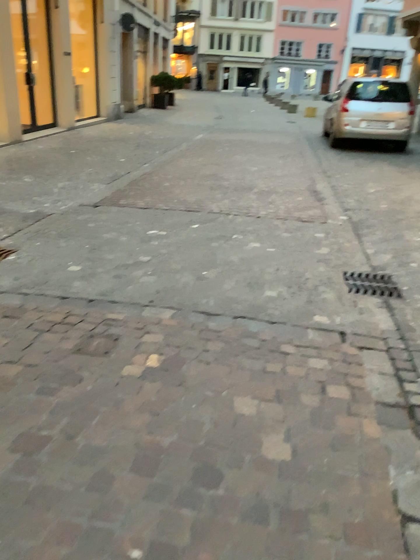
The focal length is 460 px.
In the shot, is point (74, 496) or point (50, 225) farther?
point (50, 225)

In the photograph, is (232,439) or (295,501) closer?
(295,501)

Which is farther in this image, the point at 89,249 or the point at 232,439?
the point at 89,249

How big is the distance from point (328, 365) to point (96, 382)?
1153 mm

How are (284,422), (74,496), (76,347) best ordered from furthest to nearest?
(76,347), (284,422), (74,496)

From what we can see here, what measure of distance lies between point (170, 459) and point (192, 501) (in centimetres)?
20

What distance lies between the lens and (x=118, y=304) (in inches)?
113

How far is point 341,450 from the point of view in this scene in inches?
70.9

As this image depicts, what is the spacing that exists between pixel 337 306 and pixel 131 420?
65.5 inches

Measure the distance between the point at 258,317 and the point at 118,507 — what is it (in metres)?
1.51

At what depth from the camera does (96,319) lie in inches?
105

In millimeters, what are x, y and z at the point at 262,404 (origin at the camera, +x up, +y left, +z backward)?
(-574, -234, -2025)

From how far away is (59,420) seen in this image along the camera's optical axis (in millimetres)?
1862

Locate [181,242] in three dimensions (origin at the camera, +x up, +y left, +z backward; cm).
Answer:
(27, 24, -403)

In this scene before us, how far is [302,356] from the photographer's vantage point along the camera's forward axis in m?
2.42

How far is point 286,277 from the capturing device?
341cm

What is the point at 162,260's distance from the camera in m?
3.62

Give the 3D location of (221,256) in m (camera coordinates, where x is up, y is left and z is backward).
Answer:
(0.15, -0.10, -3.76)

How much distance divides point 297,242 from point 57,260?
2.07 m

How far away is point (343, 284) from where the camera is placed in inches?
133

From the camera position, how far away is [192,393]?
2.07m

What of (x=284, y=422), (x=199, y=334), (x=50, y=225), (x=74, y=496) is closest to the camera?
(x=74, y=496)

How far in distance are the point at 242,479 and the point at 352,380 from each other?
86 centimetres
